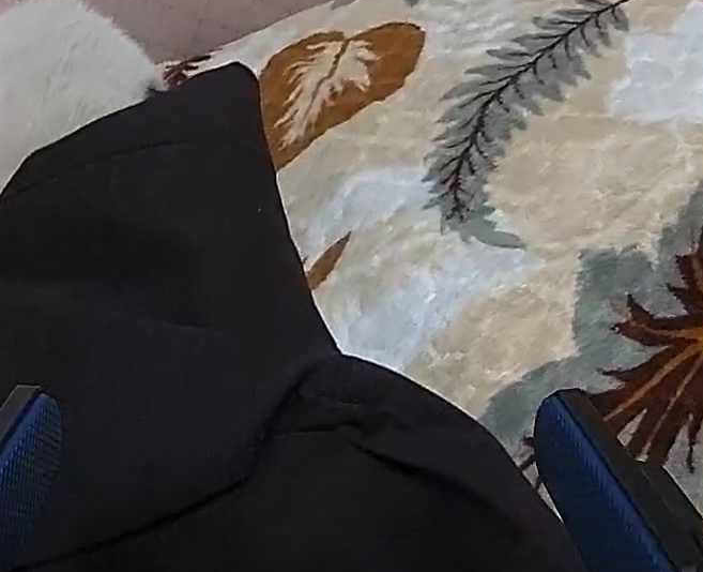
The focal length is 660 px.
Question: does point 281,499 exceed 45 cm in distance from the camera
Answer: No

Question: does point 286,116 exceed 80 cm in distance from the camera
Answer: No

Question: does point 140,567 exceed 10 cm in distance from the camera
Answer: Yes

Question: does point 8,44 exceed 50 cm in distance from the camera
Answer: No

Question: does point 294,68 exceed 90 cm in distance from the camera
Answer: No

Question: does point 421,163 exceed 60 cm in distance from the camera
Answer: No

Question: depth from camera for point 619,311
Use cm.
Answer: 24.2

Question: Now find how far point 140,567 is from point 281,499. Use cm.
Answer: 5.5

